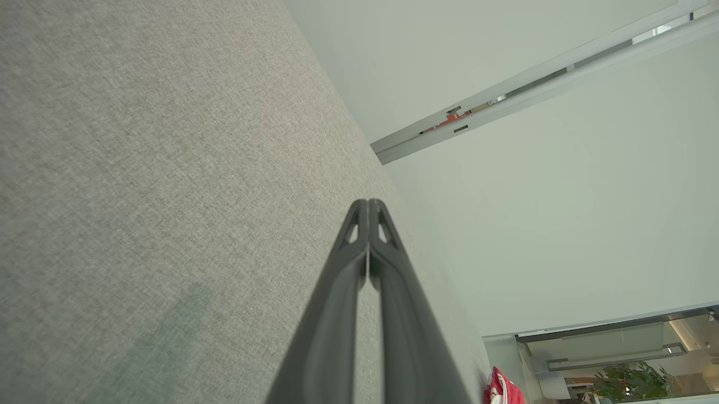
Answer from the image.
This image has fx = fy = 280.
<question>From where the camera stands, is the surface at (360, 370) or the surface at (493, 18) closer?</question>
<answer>surface at (360, 370)</answer>
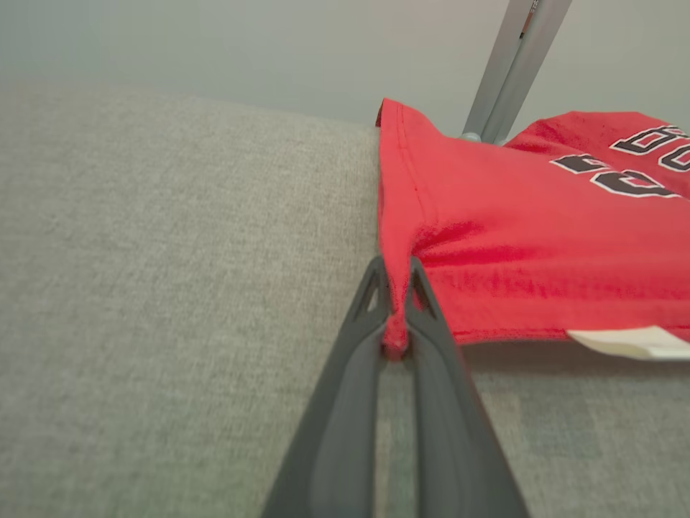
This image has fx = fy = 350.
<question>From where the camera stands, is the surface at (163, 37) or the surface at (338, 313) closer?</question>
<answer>surface at (338, 313)</answer>
